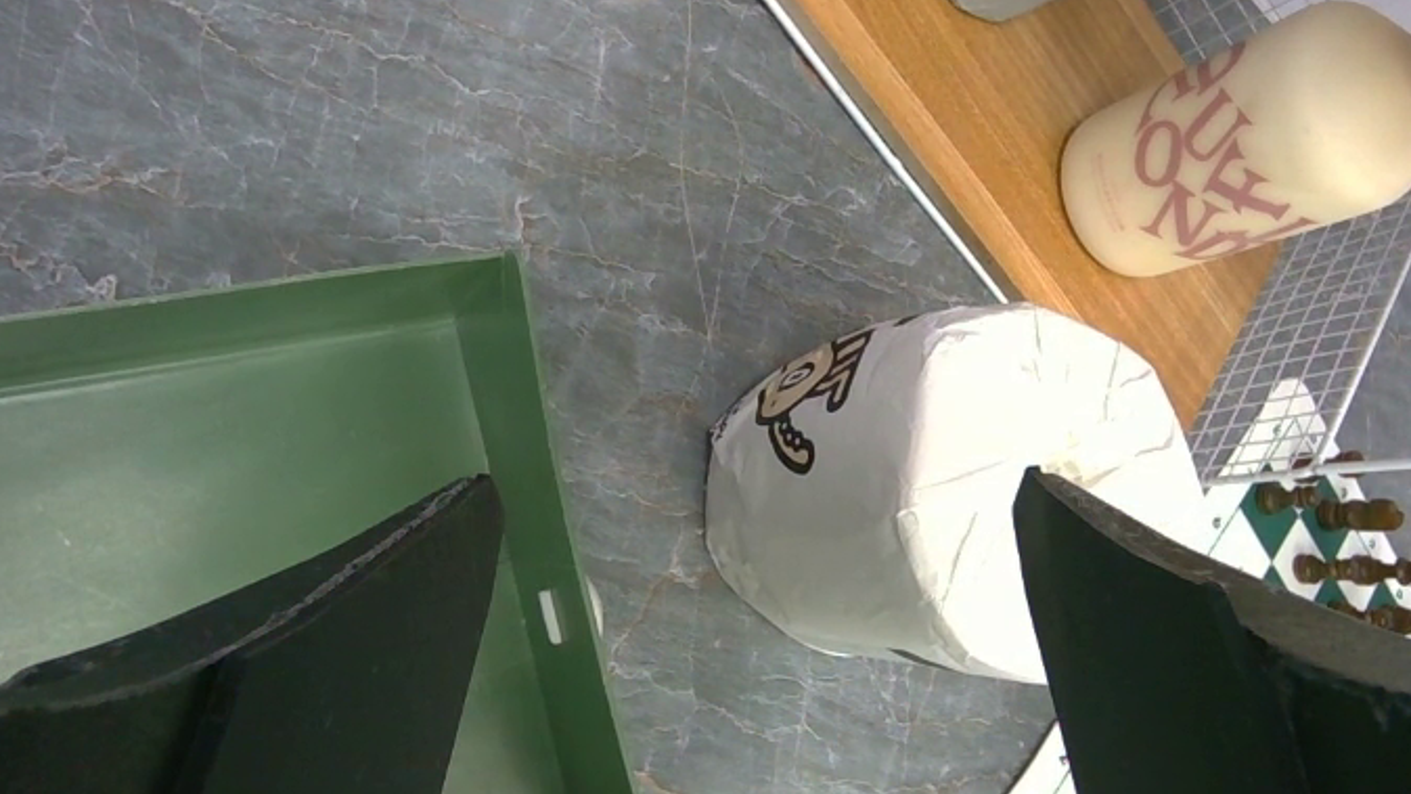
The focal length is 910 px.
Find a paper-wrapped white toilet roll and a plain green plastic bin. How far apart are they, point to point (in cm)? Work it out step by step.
Paper-wrapped white toilet roll: pixel (874, 451), depth ≈ 22.2 cm
Plain green plastic bin: pixel (97, 436), depth ≈ 21.9 cm
Offset in the image plane ≈ 19.0 cm
Depth offset = 22.2 - 21.9 = 0.3 cm
Distance = √(offset in the image plane² + depth offset²) = √(19.0² + 0.3²) = 19.0 cm
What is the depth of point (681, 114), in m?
0.32
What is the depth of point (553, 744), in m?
0.26
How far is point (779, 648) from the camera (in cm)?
30.8
